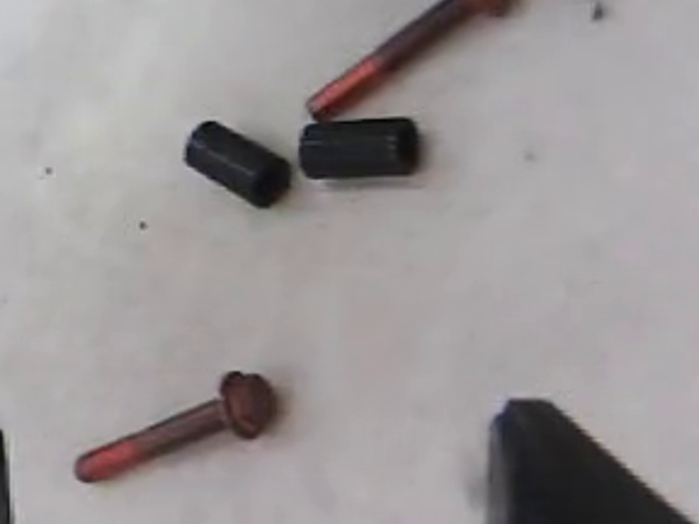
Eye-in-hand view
### Order the surface at <590, 158> and the surface at <197, 200> by distance to the camera: which is closest? Reply in plain English.
Looks like the surface at <590, 158>.

### Order the surface at <127, 377> and the surface at <583, 331> by distance to the camera: which is closest? Reply in plain English.
Looks like the surface at <583, 331>.

### How far does the surface at <149, 151> lie from the point of view of this shot? Reply in plain English.
Roughly 404mm from the viewpoint.

